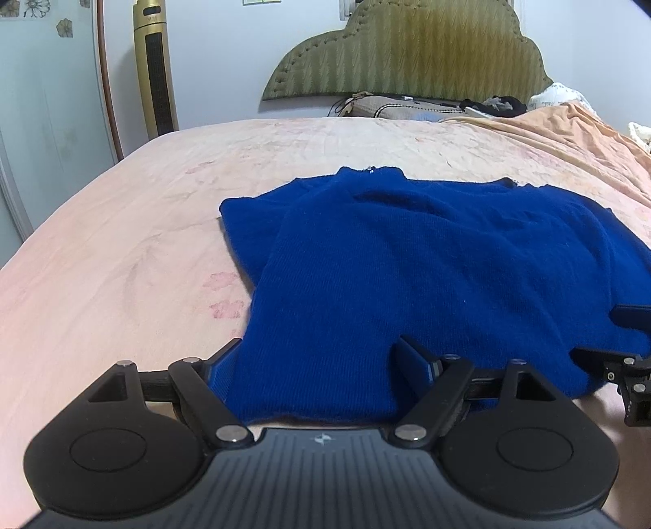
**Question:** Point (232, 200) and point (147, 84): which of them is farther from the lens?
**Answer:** point (147, 84)

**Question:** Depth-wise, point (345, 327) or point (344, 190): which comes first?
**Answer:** point (345, 327)

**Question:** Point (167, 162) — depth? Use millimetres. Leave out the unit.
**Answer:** 418

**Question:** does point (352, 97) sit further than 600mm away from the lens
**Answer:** Yes.

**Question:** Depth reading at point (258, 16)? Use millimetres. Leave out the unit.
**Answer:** 980

